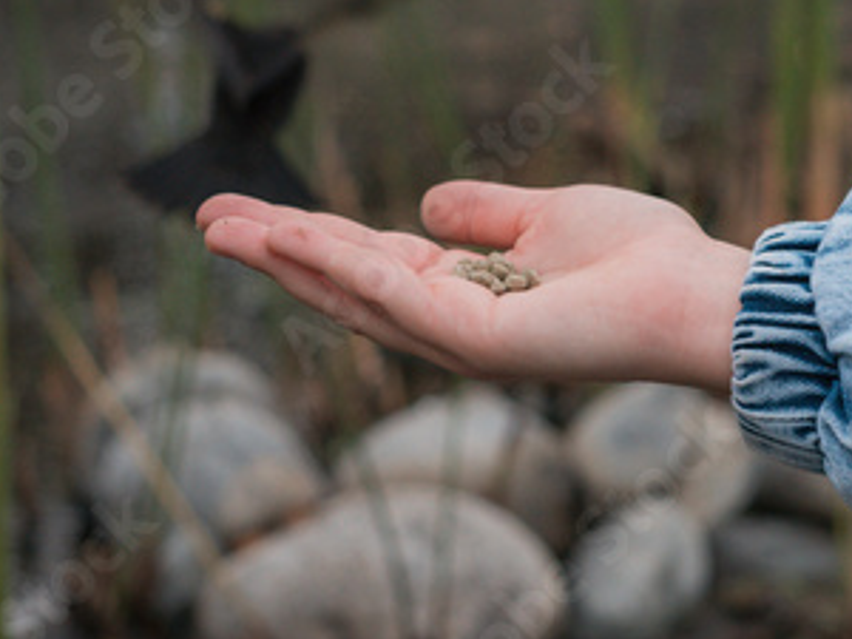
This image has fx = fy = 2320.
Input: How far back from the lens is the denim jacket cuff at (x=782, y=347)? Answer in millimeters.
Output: 778 mm
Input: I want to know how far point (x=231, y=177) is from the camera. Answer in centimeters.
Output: 84.2 cm
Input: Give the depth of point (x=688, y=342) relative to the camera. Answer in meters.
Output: 0.797 m
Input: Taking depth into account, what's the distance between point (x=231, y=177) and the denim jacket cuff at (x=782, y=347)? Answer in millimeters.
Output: 210 mm
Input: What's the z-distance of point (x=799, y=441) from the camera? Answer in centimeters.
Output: 77.8 cm
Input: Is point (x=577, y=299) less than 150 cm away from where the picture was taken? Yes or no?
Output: yes
